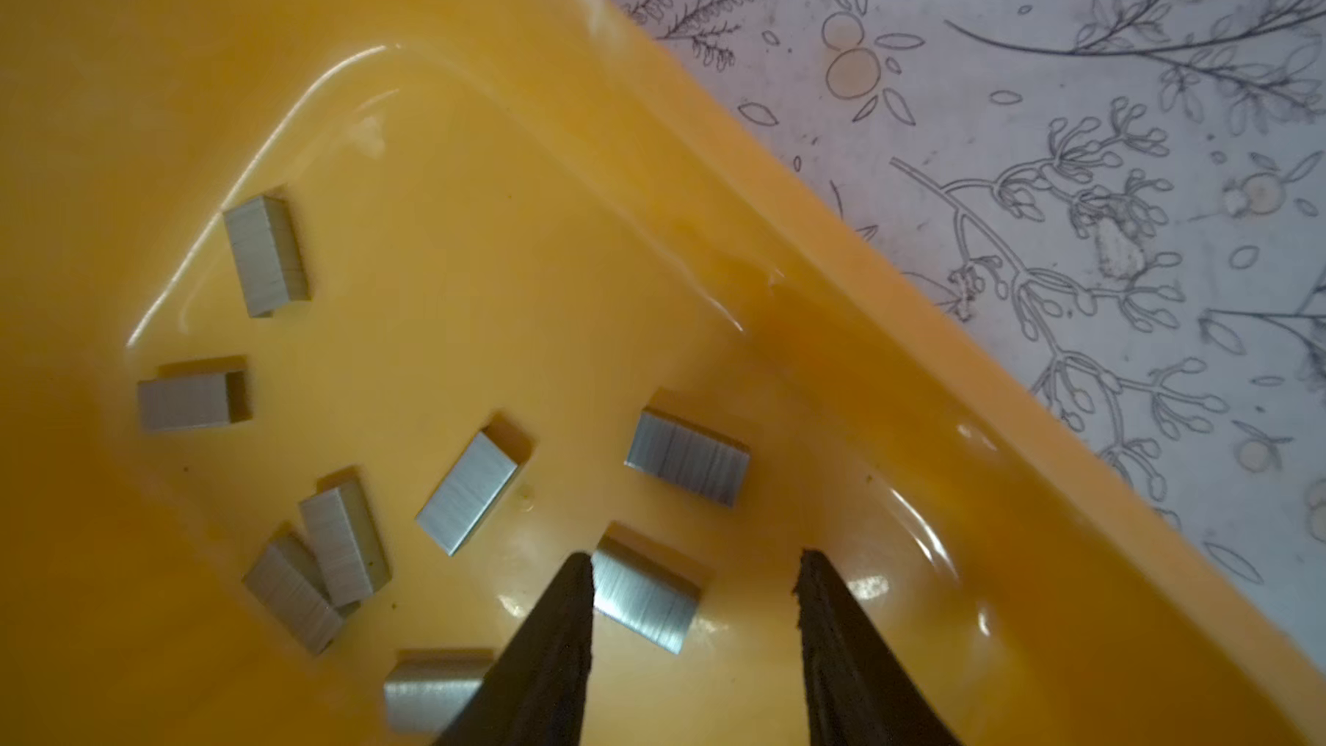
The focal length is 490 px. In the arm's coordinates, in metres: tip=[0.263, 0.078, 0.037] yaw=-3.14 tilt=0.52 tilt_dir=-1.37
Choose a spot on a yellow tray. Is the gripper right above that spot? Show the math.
Yellow tray: at (345, 40)
Going straight down, the gripper lands at: (701, 533)
Offset right in the image ≈ -0.085 m
Offset up in the image ≈ 0.110 m
Image right, in the arm's axes = (cos(yaw), sin(yaw)) = (cos(-3.14), sin(-3.14)) = (-1.000, -0.002)
Image up, in the arm's axes = (-sin(yaw), cos(yaw)) = (0.002, -1.000)
Move = offset right * image right + offset up * image up = -0.085 * (-1.000, -0.002) + 0.110 * (0.002, -1.000) = (0.085, -0.110) m
Goal = tip + move = (0.263, 0.078) + (0.085, -0.110) = (0.348, -0.032) m
Length of the move = sqrt(0.085^2 + (-0.110)^2) = 0.139 m
Lined up (within 0.02 m)? 0.139 >= 0.02, so no
